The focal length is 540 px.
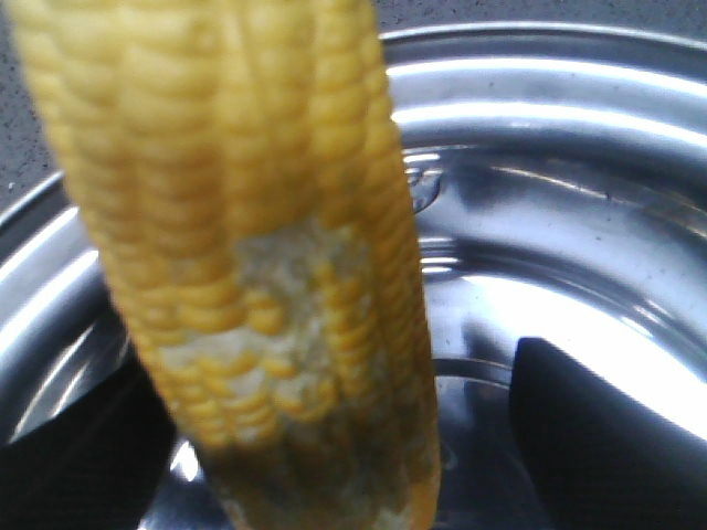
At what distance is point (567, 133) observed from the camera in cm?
11.2

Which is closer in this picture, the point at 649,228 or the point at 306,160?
the point at 306,160

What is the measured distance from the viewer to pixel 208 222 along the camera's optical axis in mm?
67

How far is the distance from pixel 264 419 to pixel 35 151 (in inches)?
9.53

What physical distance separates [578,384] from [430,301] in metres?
0.067

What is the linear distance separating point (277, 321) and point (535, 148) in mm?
74

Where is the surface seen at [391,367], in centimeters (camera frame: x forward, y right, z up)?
(9.2, 0.8, -2.1)

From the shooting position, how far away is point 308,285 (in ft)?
0.250

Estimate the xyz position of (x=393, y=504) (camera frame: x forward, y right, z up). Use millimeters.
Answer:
(104, 10, -50)

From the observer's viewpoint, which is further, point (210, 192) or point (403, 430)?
point (403, 430)

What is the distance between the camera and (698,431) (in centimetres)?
13.9

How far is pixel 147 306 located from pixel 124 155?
2.2 centimetres

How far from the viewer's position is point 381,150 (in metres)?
0.075

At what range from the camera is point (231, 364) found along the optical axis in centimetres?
7.7

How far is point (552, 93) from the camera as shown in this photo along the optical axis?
4.25 inches

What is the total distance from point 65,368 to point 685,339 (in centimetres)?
15.1

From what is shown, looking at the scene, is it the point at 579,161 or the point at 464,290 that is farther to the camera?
the point at 464,290

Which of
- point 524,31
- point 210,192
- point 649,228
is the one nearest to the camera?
point 210,192

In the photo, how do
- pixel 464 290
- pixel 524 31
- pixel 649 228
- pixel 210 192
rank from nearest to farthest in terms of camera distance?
pixel 210 192 → pixel 524 31 → pixel 649 228 → pixel 464 290

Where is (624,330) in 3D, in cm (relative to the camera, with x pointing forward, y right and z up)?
(15.0, 7.7, -2.4)

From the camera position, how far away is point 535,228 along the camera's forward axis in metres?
0.144

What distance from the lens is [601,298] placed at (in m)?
0.151
